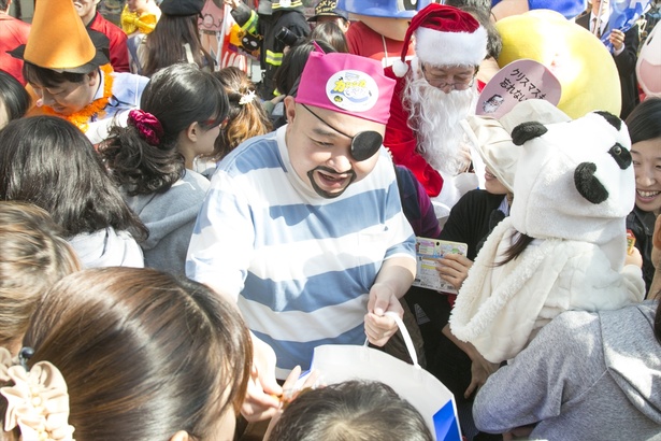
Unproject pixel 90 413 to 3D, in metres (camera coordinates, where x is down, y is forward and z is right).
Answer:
(0.30, 0.93, -0.38)

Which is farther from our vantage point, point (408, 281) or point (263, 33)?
point (263, 33)

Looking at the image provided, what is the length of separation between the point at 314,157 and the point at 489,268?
0.58 metres

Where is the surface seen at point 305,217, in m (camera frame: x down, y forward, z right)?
(-0.01, 1.70, -0.07)

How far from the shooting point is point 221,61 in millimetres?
5664

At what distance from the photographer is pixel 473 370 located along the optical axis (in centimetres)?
196

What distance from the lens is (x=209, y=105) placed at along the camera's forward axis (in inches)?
96.0

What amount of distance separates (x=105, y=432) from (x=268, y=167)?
921 mm

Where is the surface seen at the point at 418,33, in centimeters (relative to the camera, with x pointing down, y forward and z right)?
(-90, 285, 43)

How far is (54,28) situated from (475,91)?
210 centimetres

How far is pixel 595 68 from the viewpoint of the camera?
113 inches

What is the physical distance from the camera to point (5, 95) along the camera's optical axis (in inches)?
111

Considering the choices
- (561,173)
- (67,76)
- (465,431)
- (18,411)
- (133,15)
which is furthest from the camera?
(133,15)

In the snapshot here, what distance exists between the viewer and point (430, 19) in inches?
113

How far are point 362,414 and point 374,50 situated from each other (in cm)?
331

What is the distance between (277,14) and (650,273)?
390cm

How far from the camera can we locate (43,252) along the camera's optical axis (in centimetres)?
145

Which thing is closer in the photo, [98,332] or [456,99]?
[98,332]

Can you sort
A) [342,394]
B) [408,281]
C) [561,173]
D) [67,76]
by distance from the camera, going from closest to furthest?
[342,394] < [561,173] < [408,281] < [67,76]

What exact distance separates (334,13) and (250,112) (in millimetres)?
2635

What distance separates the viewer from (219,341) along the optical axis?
107cm

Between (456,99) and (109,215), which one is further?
(456,99)

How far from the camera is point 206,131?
2.50 meters
